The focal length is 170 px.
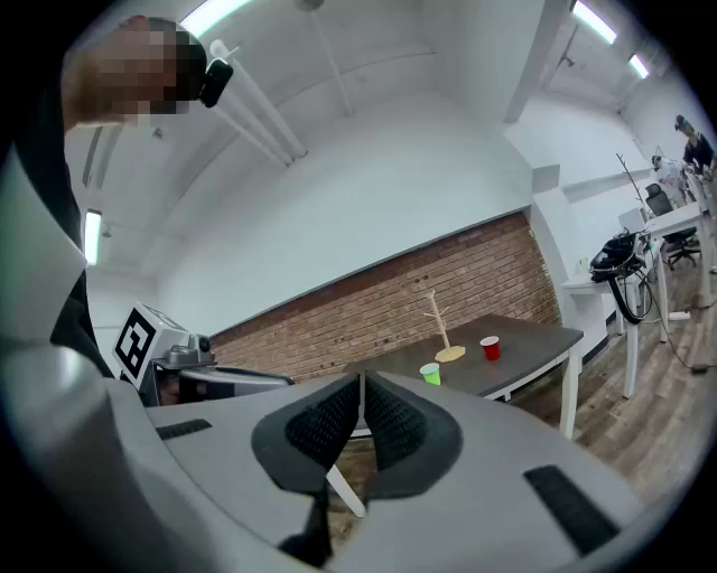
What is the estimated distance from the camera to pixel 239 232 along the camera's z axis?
1567 mm

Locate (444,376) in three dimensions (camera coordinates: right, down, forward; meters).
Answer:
(0.331, 0.368, 0.622)

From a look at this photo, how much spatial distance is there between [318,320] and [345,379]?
1413 mm

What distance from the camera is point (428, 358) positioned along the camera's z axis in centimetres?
87.0

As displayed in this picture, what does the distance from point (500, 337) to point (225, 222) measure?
274.6cm

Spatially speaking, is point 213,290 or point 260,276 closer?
point 260,276

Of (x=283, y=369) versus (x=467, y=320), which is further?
(x=283, y=369)

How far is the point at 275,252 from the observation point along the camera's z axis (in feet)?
4.70

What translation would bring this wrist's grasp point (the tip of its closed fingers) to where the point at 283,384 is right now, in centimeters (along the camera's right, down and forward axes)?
(-6.9, 3.8, 3.3)

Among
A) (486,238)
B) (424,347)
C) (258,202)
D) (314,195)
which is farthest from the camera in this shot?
(258,202)

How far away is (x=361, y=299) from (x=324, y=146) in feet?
5.15

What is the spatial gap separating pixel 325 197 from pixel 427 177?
86.2 cm

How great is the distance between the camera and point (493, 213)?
3.422 feet

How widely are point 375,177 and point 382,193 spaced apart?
0.17 metres

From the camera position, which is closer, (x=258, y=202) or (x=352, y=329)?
(x=352, y=329)

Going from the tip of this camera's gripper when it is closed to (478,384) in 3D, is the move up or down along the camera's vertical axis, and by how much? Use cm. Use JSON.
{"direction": "down", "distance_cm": 27.4}

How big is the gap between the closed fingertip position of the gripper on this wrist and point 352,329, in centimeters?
130.0

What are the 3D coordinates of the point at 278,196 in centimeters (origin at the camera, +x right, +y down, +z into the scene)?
(-85.8, -91.8, 146.9)

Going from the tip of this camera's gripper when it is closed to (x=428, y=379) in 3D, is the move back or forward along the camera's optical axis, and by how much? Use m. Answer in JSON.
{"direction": "forward", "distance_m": 0.467}

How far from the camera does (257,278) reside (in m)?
1.47

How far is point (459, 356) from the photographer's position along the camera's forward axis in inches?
28.30

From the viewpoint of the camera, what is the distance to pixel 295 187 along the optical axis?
142.9 cm

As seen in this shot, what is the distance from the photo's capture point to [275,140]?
1.22m

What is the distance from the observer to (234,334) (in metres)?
1.68

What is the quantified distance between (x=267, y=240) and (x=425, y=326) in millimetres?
1601

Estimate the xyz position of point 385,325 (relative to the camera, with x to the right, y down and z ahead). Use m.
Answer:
(0.170, 0.292, 1.313)

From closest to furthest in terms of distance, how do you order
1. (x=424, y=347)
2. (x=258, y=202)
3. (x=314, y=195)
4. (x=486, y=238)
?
(x=424, y=347) → (x=486, y=238) → (x=314, y=195) → (x=258, y=202)
